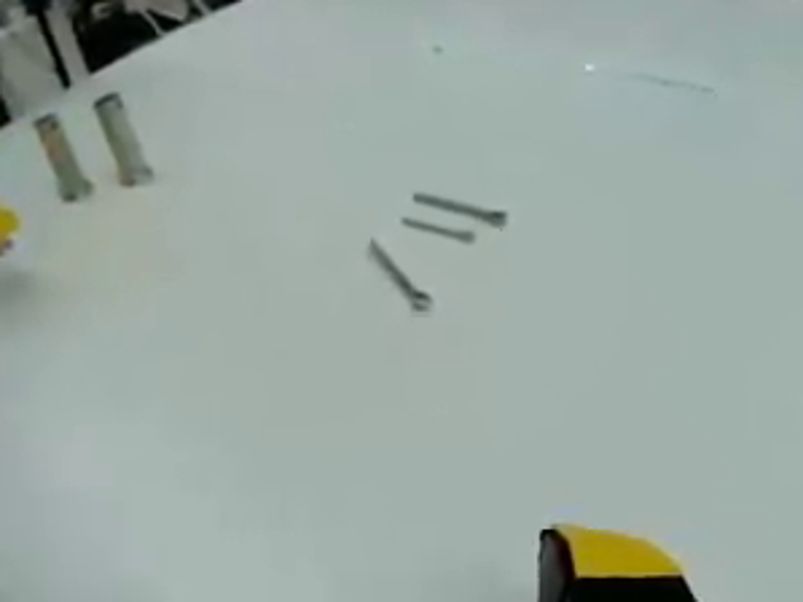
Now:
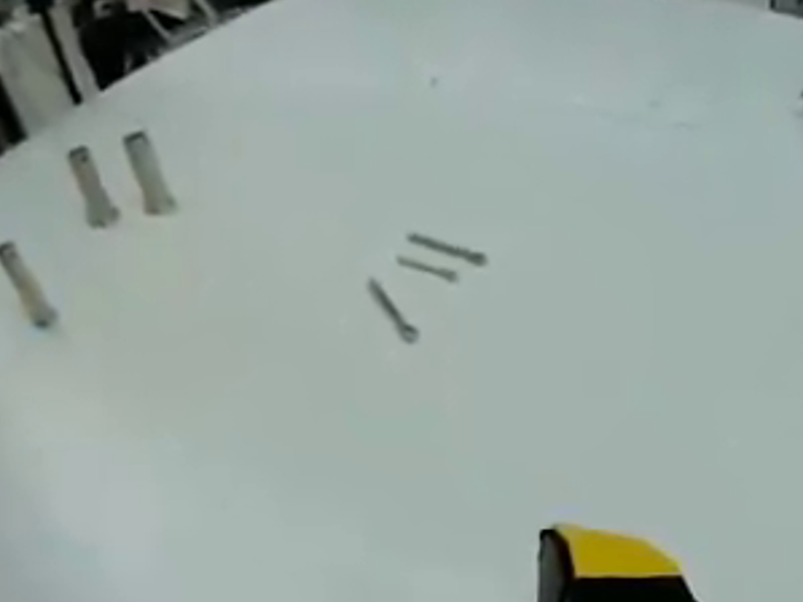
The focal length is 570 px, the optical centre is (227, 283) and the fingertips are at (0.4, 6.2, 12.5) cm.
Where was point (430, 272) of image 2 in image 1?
[441, 233]
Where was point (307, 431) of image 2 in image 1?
[299, 414]
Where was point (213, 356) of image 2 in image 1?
[194, 329]
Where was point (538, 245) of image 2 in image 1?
[553, 210]
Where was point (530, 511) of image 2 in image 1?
[541, 487]
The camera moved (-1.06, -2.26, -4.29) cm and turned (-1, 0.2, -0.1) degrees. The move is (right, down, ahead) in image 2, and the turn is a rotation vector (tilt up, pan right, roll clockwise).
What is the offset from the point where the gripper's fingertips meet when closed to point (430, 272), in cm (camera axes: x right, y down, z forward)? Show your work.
Same point in image 1: (441, 233)
Lens distortion: small
Without the rotation = (441, 233) rotated by (1, -0.2, 0.1) degrees = (439, 223)
Disparity in y = 223 − 272 = -49 px
Pixels from centre = 223 − 283 = -60 px
Depth = (focal length × move down − pixels from centre × move ahead) ÷ disparity = (570 × (-2.26) − (-60) × (-4.29)) ÷ (-49) = (-1288.2 − 257.4) ÷ (-49) = -1545.6 ÷ (-49) = 31.5 cm
Right of the camera ≈ 11.7 cm
Down from the camera ≈ -0.6 cm
From the fingertips = (right, down, depth) − fingertips = (11.7, -0.6, 31.5) − (0.4, 6.2, 12.5) = (11.3, -6.8, 19.0) cm
Between the fingers? no
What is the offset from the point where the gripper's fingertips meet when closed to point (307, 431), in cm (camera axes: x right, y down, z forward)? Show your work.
Same point in image 1: (299, 414)
Lens distortion: too large to triangulate
Depth ≈ 25.2 cm
Right of the camera ≈ 3.6 cm
Down from the camera ≈ 6.7 cm
From the fingertips = (right, down, depth) − fingertips = (3.6, 6.7, 25.2) − (0.4, 6.2, 12.5) = (3.2, 0.5, 12.7) cm
Between the fingers? no
